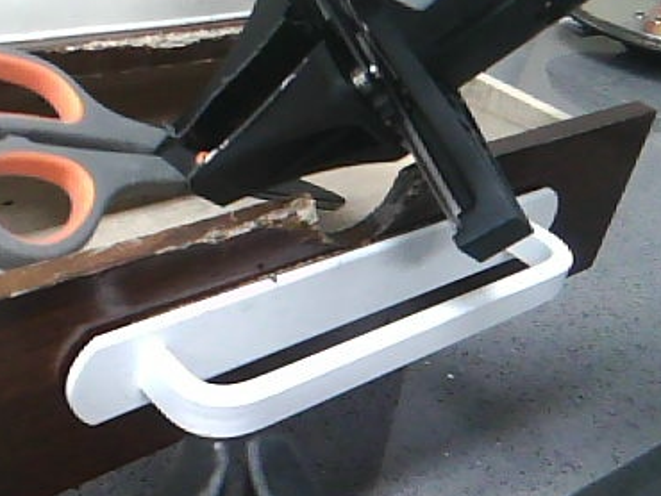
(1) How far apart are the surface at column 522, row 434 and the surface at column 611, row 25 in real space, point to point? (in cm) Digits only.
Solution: 67.3
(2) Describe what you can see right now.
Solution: A black gripper is at the white handle of a dark brown drawer with a chipped top edge, with orange and grey scissors at the left and a speckled grey surface below.
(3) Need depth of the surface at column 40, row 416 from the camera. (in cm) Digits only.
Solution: 22.7
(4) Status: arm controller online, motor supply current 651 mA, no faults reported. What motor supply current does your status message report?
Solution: The reported motor supply current is 651 mA.
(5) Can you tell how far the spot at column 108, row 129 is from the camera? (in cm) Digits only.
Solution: 28.1
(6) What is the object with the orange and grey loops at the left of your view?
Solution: A pair of scissors
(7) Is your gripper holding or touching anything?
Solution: My gripper appears to be hooked on or touching the white drawer handle.
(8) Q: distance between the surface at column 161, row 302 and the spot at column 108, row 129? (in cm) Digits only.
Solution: 7.5
